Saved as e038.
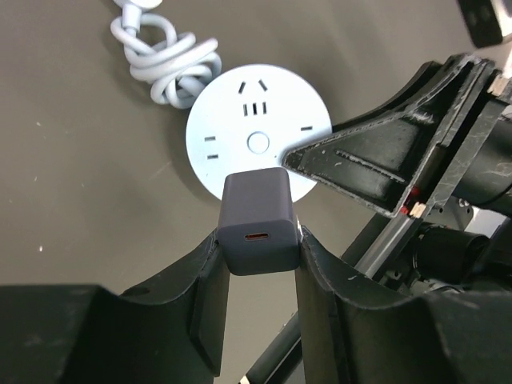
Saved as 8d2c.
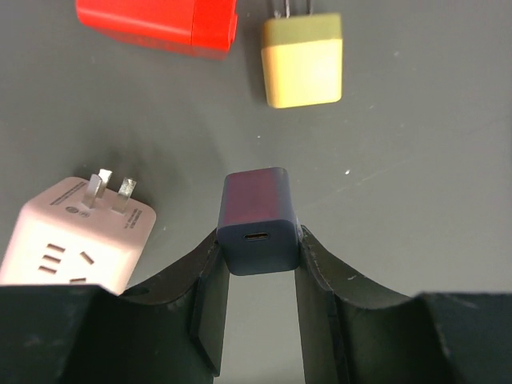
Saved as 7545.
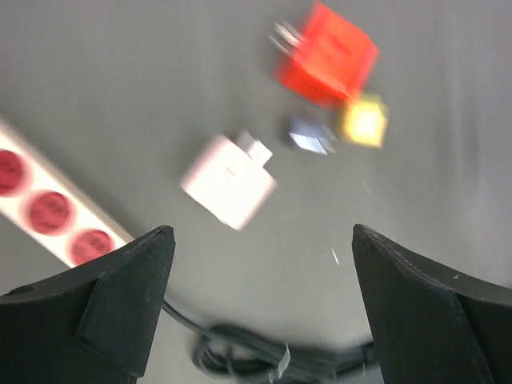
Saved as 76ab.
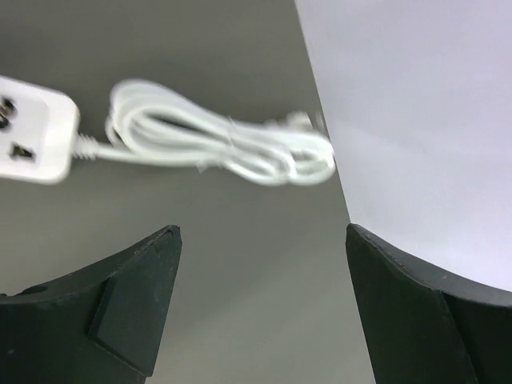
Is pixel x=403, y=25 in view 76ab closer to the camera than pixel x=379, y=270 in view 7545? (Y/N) N
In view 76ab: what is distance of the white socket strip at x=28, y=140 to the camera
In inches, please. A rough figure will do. 6 inches
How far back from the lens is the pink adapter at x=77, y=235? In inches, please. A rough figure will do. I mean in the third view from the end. 6 inches
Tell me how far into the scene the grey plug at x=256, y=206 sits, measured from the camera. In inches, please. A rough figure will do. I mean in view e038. 5 inches
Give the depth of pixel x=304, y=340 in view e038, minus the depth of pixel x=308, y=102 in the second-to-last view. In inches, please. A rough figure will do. -9 inches
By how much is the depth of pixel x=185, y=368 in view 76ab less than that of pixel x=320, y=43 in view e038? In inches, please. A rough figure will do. 2 inches
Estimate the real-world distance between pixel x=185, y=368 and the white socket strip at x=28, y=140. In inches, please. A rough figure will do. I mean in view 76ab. 8 inches
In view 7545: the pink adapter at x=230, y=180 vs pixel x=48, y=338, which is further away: The pink adapter at x=230, y=180
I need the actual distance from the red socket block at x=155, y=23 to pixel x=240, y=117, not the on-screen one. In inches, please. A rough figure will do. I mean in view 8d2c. 3 inches
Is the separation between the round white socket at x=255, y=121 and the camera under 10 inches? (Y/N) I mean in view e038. Y
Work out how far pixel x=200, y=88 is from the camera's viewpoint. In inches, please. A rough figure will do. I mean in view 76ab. 9 inches
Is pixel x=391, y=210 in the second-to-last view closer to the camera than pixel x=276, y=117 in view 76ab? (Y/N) N
